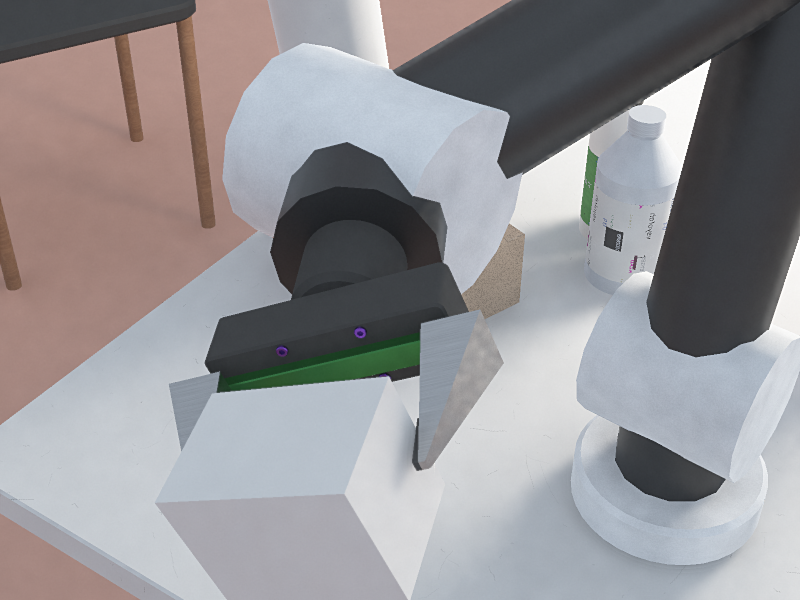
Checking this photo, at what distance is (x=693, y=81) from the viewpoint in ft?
4.319

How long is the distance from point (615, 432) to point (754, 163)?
251 millimetres

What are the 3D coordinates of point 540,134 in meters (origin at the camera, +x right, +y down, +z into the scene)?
(0.067, -0.079, 0.556)

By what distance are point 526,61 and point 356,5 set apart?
328 mm

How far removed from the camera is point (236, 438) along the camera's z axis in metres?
0.404

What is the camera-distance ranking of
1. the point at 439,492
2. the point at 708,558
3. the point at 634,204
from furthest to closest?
the point at 634,204 > the point at 708,558 > the point at 439,492

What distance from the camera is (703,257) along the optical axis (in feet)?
2.232

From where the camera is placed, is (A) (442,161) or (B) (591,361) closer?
(A) (442,161)

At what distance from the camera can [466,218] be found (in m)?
0.551

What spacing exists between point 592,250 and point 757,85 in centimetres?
38.0

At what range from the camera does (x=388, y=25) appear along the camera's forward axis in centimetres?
295.7

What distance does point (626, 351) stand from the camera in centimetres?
72.6

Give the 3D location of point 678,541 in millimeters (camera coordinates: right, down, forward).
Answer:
(181, 157, 757)

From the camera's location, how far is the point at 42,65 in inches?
109.41

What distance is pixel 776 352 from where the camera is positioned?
0.697m

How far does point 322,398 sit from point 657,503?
16.99 inches

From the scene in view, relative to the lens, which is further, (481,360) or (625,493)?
(625,493)

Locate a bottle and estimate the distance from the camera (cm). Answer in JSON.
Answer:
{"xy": [631, 201], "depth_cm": 94.5}
